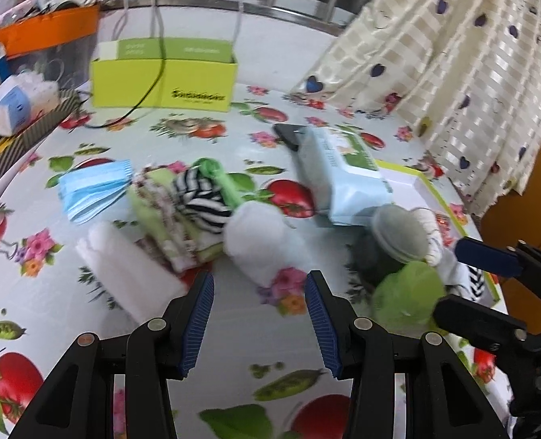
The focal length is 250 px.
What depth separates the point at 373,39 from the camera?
44.4cm

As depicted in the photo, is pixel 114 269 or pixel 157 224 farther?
pixel 157 224

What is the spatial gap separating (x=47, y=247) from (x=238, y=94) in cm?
48.4

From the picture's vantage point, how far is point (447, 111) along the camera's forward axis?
522 mm

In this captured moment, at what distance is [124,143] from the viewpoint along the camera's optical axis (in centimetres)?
29.0

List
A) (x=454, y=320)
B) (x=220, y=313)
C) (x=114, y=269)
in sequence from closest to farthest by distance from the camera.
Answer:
1. (x=454, y=320)
2. (x=114, y=269)
3. (x=220, y=313)

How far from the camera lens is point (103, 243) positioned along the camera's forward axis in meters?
0.166

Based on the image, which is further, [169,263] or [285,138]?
[285,138]

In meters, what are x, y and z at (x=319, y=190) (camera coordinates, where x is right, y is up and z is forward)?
(0.056, 0.033, 0.274)

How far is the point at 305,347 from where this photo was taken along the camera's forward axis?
178 mm

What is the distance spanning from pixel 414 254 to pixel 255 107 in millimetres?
412

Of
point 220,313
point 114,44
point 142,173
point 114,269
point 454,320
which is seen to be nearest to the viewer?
point 454,320

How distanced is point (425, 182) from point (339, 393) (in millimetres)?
391

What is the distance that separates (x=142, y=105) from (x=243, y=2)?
0.343m

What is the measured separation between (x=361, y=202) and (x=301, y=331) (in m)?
0.147

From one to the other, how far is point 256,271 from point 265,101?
460 mm

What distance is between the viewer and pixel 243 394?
5.57 inches

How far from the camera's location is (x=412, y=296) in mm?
166

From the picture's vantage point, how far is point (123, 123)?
32.5 cm

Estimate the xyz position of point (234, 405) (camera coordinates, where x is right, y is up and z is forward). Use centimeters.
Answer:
(-2.3, -12.9, 13.4)

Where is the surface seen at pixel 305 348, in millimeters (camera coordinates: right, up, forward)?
(29, -103, 178)

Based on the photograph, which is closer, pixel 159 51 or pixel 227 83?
pixel 159 51

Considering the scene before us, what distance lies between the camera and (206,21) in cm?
42.0
